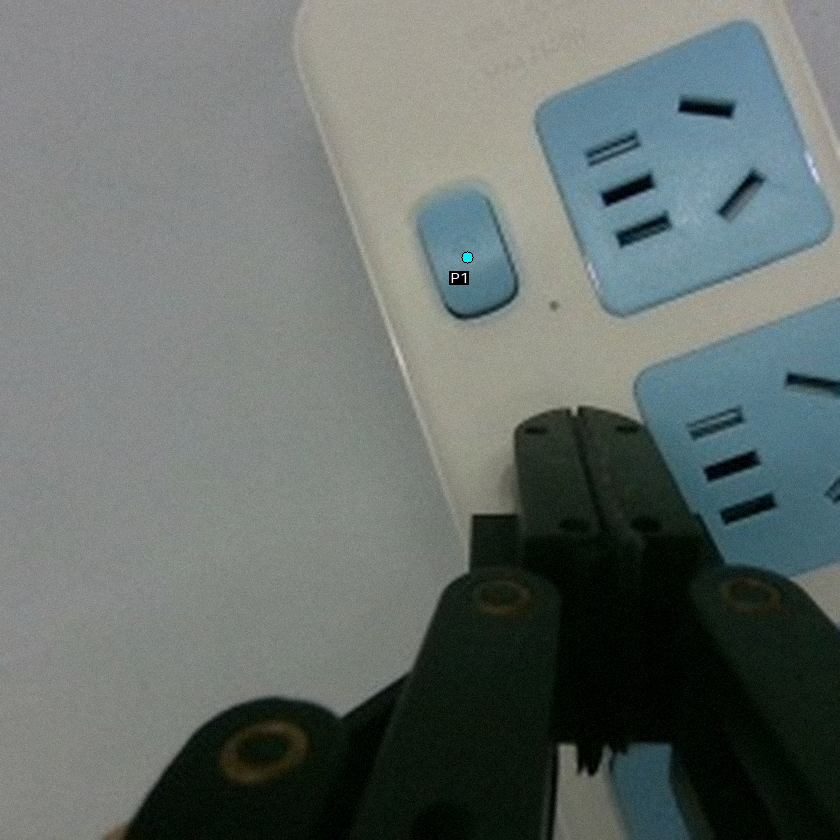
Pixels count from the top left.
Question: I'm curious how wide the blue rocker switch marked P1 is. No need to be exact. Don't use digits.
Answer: one centimetre

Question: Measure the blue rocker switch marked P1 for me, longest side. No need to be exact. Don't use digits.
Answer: two centimetres

